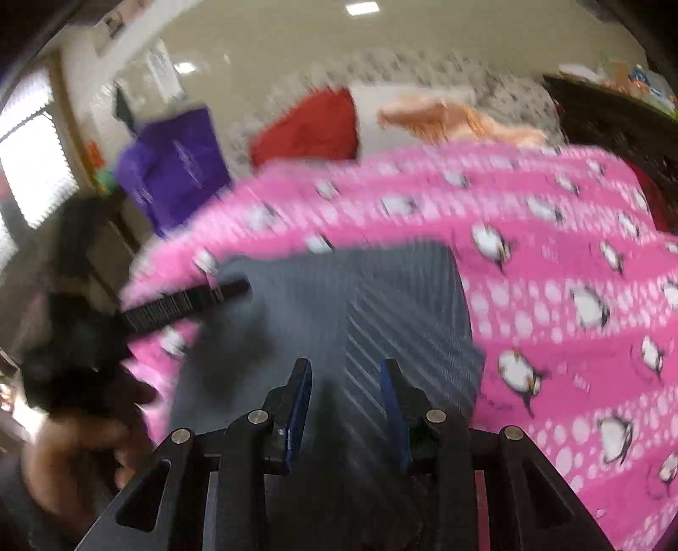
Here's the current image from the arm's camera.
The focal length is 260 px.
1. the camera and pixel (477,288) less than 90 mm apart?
no
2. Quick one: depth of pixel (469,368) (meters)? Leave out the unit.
0.137
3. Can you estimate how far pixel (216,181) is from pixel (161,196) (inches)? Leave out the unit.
6.4
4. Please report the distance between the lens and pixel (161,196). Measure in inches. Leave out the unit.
20.8
